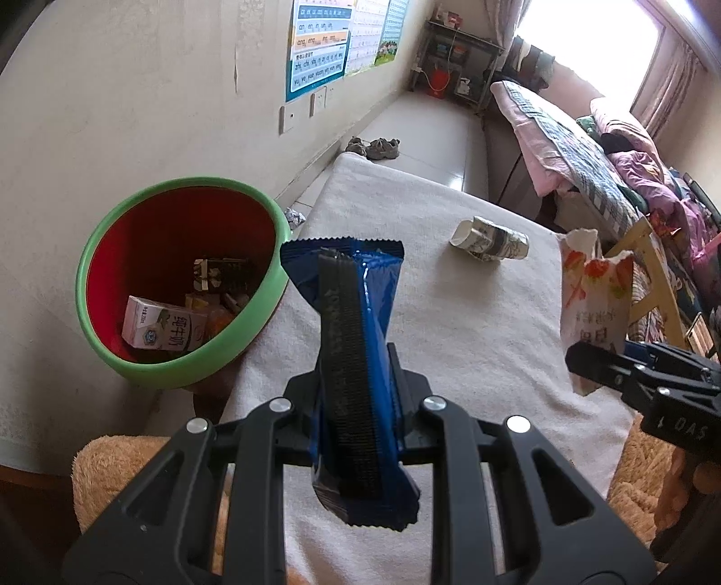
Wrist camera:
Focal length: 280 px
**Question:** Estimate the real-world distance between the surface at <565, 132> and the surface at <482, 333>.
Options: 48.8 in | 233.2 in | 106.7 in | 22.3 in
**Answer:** 48.8 in

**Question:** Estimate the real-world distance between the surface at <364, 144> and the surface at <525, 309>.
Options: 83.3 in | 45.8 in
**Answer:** 45.8 in

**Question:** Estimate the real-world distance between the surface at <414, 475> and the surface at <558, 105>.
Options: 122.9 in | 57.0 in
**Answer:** 122.9 in

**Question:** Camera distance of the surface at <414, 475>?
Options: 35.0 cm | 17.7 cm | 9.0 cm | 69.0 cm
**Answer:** 17.7 cm

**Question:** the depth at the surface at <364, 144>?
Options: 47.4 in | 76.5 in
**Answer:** 47.4 in

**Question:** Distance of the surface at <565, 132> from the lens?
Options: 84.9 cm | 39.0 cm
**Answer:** 84.9 cm

